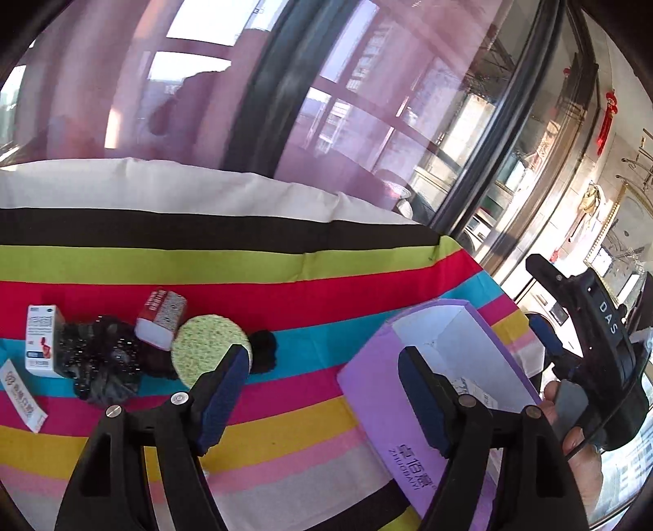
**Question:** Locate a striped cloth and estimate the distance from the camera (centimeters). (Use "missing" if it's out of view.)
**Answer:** (286, 262), 30.0 cm

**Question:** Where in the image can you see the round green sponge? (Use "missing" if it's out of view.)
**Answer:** (210, 347)

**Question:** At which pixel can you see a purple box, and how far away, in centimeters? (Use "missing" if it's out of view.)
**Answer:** (392, 409), 21.6 cm

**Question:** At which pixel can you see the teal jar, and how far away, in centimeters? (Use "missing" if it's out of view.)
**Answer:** missing

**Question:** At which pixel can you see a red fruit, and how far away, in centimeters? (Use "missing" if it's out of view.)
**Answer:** missing

